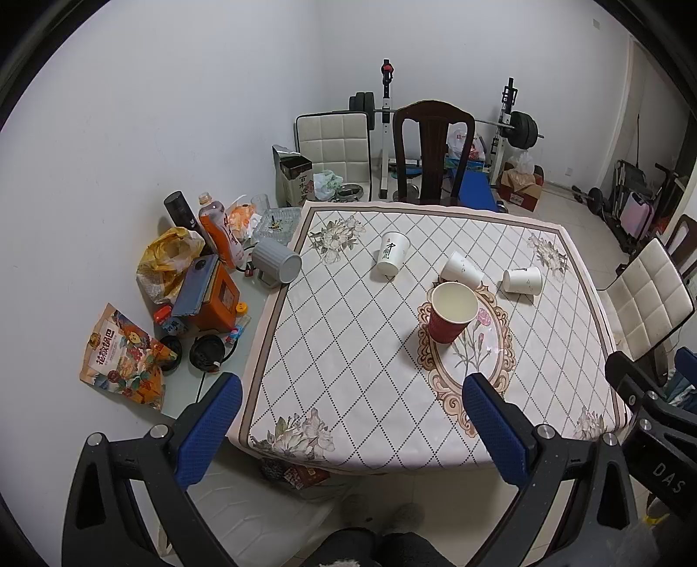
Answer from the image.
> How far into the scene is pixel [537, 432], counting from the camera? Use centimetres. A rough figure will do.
6 centimetres
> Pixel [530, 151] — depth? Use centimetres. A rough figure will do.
192 centimetres
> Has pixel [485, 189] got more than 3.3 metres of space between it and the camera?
no
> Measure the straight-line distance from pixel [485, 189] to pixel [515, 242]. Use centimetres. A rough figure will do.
131 centimetres
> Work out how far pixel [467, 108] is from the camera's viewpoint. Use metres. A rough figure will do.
1.75 metres
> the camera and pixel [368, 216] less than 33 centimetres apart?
no
